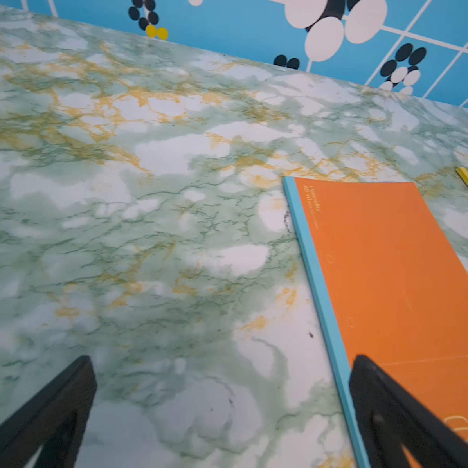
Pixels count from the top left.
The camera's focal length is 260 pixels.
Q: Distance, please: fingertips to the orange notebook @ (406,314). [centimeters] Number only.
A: 19.0
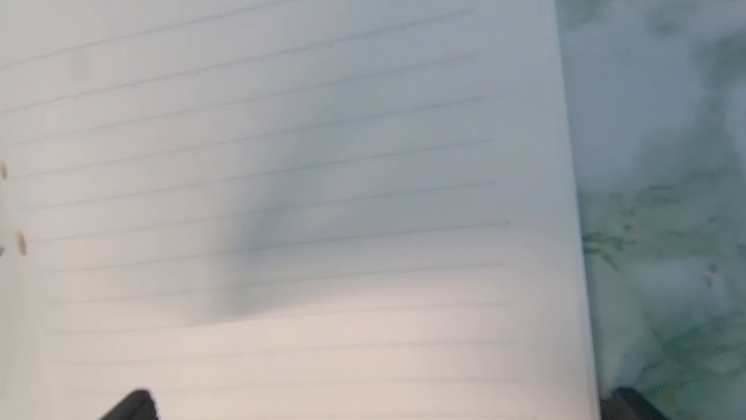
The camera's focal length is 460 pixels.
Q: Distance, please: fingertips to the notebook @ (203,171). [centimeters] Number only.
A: 6.4
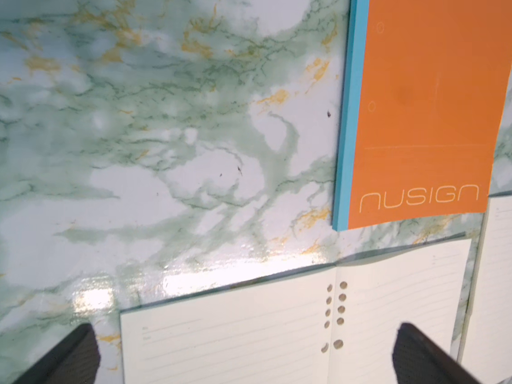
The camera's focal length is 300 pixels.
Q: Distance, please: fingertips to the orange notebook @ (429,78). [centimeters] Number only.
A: 22.2
